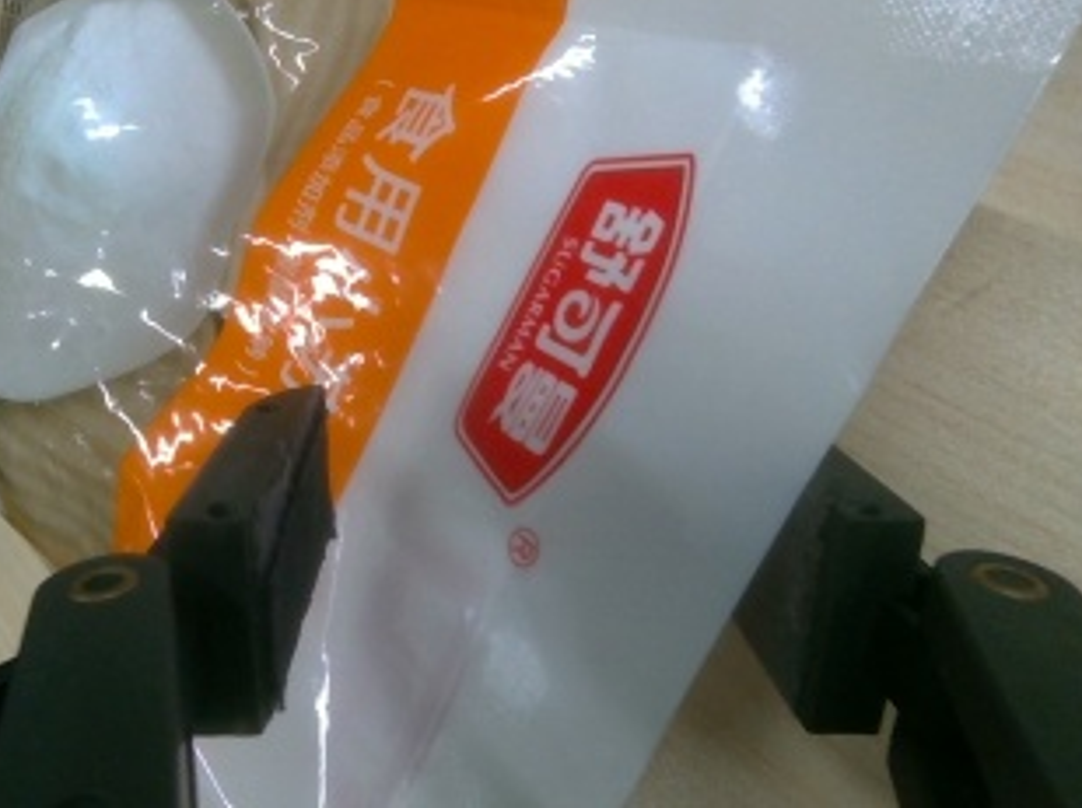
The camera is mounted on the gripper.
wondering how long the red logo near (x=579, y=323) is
48mm
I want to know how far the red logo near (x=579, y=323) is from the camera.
100mm
